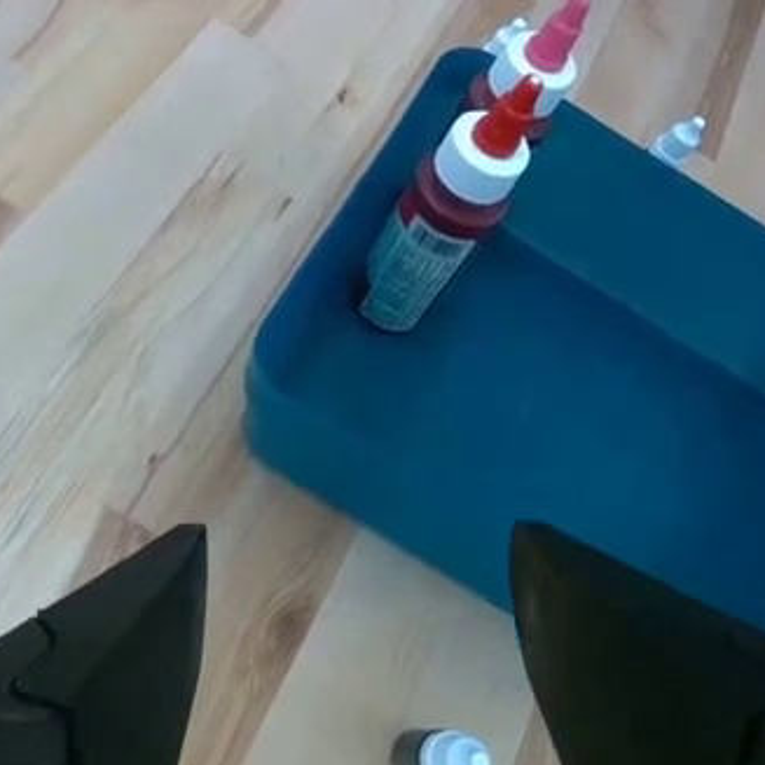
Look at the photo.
Operator: If the image were mistakenly rotated a full 360 degrees, which side of centre would the pink bottle at (536,50) land on, left or right?
A) right B) left
Robot: A)
Operator: With a dark bar growing down from the image's top, would the pink bottle at (536,50) stay uncovered longer than the red bottle at (455,202)?
A) no B) yes
Robot: A)
Operator: Is a small leftward camera yaw a good way to centre the pink bottle at (536,50)?
A) yes B) no
Robot: B)
